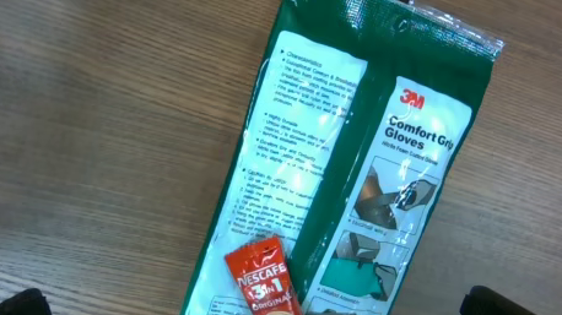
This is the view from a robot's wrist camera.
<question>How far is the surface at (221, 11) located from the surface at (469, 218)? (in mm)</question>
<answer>208 mm</answer>
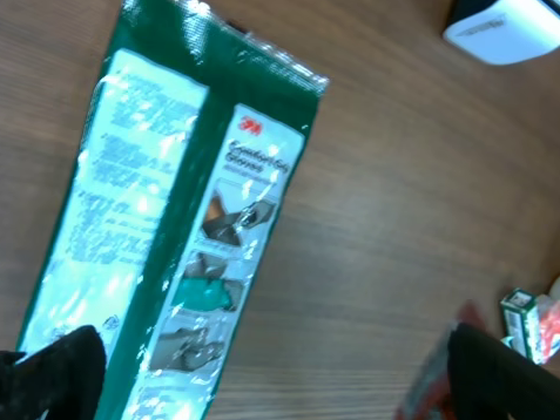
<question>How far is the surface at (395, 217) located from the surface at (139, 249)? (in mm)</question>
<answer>219 mm</answer>
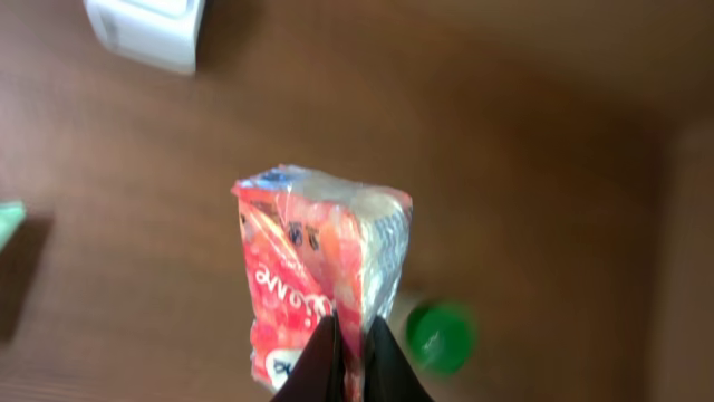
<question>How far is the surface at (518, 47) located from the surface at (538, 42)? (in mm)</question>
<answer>26 mm</answer>
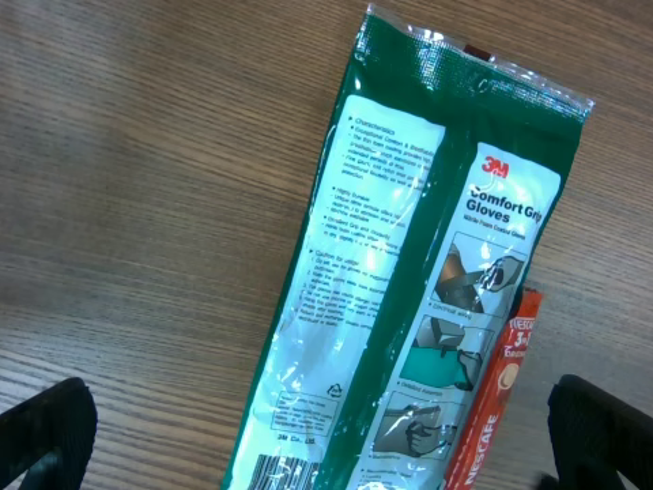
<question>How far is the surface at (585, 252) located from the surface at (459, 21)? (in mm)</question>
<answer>153 mm</answer>
